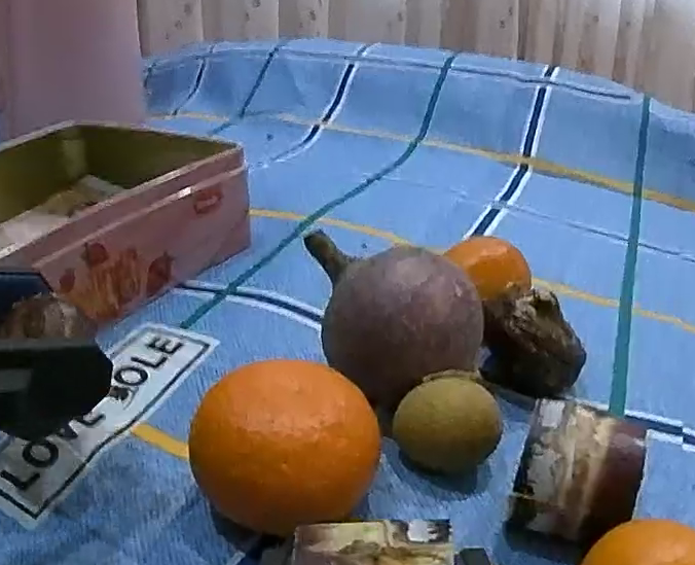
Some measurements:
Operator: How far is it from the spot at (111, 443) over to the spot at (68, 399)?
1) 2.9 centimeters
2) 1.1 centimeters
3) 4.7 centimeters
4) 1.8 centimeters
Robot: 3) 4.7 centimeters
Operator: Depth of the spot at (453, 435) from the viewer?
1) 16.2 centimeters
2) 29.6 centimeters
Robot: 1) 16.2 centimeters
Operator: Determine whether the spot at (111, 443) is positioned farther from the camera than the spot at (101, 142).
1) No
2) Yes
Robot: 1) No
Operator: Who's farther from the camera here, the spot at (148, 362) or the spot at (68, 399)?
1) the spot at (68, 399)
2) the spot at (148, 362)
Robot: 2) the spot at (148, 362)
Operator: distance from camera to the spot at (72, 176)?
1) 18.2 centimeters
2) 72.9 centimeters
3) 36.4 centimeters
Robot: 3) 36.4 centimeters
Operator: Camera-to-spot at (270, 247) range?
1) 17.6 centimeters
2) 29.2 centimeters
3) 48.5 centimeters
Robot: 2) 29.2 centimeters
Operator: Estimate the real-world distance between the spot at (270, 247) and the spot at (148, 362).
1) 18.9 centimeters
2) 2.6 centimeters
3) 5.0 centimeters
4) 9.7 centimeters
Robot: 4) 9.7 centimeters
